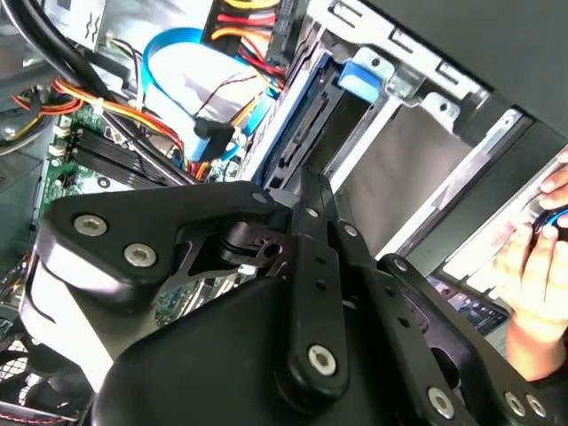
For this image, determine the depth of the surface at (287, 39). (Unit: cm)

About 10.9 cm.

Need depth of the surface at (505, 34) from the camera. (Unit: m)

About 0.119 m.

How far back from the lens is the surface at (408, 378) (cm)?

About 6.9 cm.

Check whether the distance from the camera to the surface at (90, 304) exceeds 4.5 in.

No.

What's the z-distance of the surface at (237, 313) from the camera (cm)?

About 7.4 cm.

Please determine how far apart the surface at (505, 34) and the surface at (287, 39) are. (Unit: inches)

About 3.0 in.

